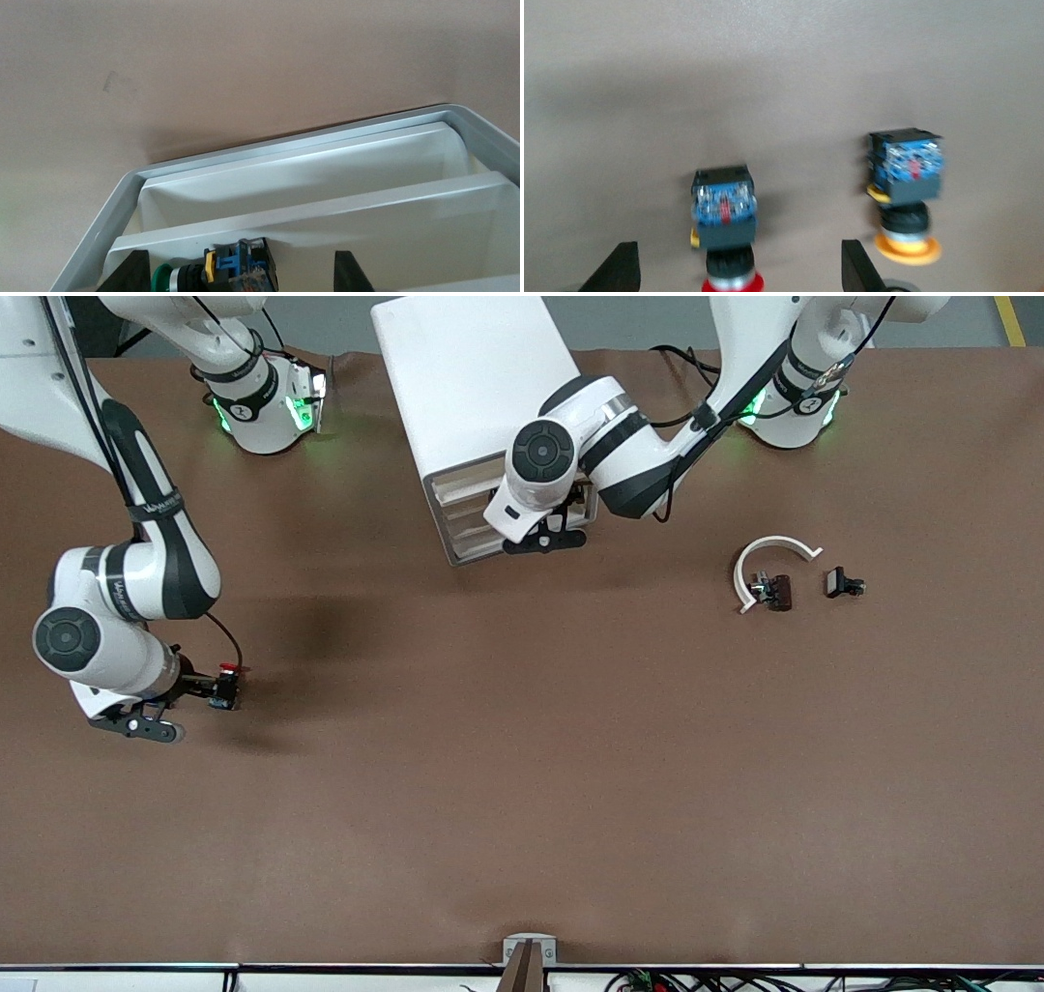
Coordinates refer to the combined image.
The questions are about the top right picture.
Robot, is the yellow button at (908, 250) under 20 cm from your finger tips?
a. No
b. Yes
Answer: b
